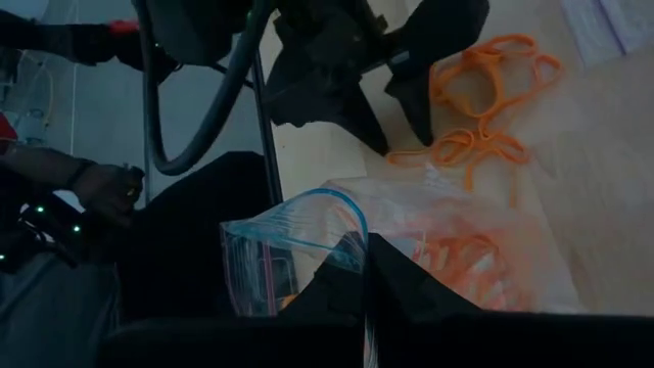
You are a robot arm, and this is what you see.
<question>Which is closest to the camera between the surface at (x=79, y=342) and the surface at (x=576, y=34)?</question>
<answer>the surface at (x=576, y=34)</answer>
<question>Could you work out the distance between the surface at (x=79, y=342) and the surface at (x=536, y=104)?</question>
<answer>My estimate is 748 mm.</answer>
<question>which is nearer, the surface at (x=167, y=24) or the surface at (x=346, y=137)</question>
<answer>That would be the surface at (x=167, y=24).</answer>
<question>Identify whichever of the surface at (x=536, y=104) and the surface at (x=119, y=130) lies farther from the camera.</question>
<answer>The farther one is the surface at (x=119, y=130).</answer>
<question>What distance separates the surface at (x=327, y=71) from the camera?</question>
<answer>The depth is 192 mm.</answer>
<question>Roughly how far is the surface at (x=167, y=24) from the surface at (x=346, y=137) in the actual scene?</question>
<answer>They're about 203 mm apart.</answer>
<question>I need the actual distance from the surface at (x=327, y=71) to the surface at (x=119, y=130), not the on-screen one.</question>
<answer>Roughly 3040 mm in a straight line.</answer>
